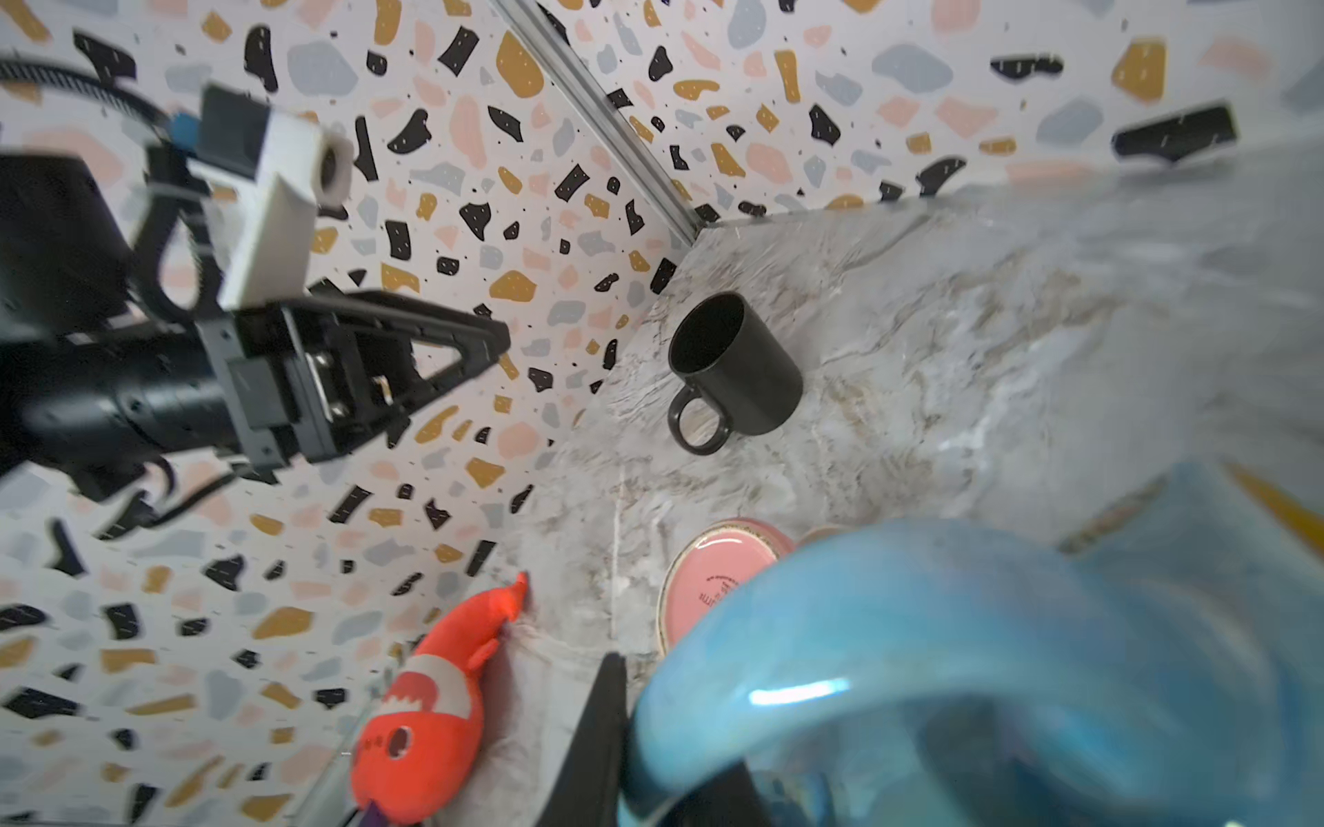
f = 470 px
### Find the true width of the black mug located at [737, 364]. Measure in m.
0.109 m

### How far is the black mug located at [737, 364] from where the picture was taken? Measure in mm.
364 mm

